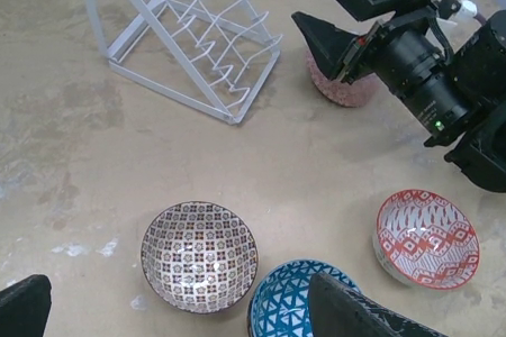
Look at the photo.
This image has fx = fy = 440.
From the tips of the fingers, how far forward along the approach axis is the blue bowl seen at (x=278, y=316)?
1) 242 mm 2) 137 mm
2
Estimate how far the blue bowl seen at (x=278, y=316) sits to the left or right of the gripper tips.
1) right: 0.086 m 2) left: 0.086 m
1
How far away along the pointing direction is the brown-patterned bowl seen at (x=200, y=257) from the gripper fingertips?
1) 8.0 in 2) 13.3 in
1
